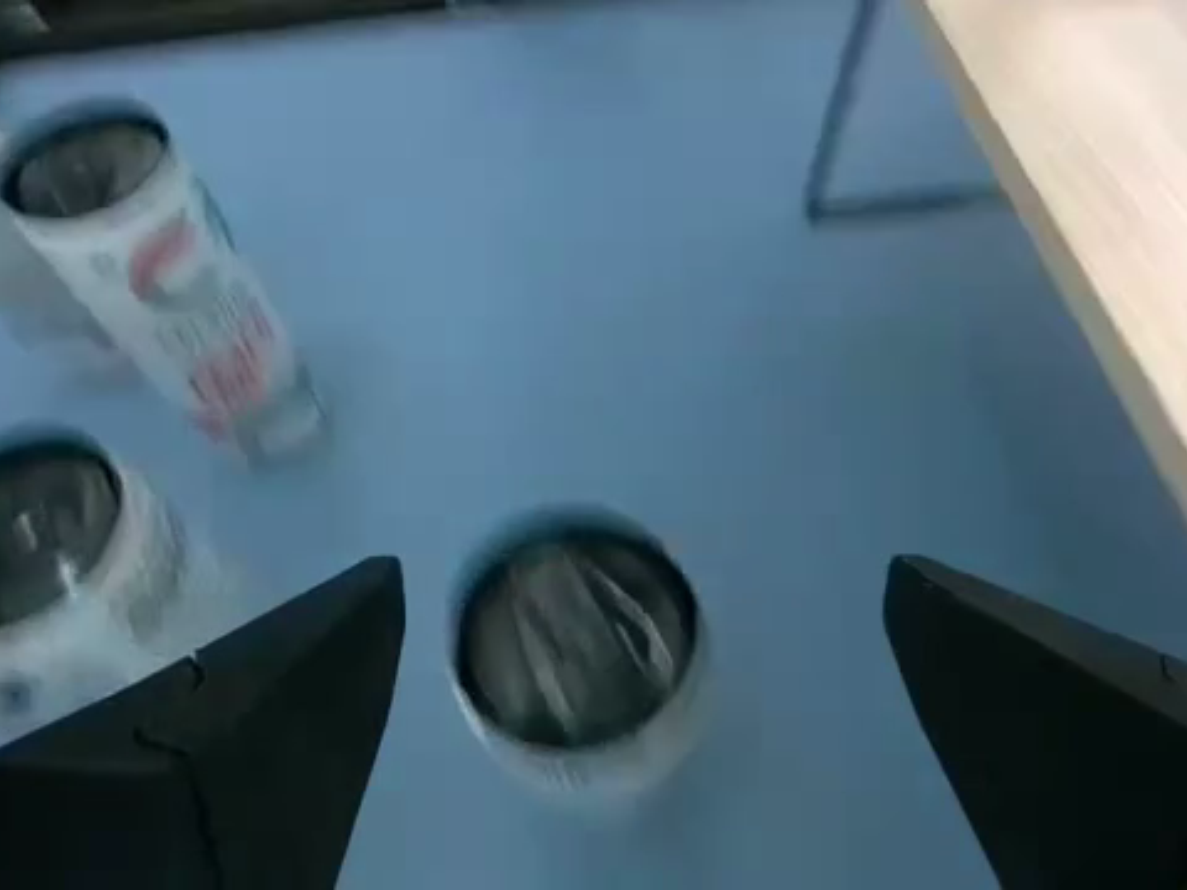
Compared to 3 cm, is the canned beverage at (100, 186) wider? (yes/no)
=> Yes
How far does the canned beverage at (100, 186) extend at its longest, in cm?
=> 16.7 cm
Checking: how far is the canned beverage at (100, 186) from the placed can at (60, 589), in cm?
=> 15.4 cm
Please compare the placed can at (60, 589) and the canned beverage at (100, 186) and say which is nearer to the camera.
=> The placed can
